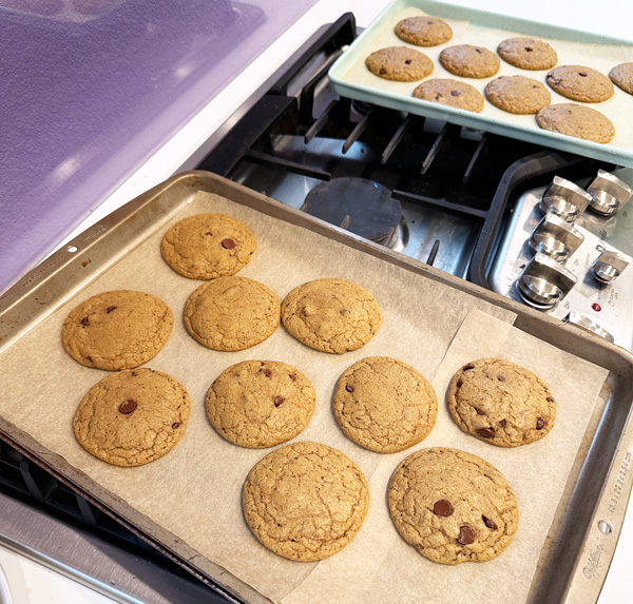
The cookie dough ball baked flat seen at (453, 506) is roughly 9.9 cm across.
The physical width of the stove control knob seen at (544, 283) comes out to 4.9 cm.
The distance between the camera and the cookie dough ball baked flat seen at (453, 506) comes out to 57.0 cm.
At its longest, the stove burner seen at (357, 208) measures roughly 9.2 cm.
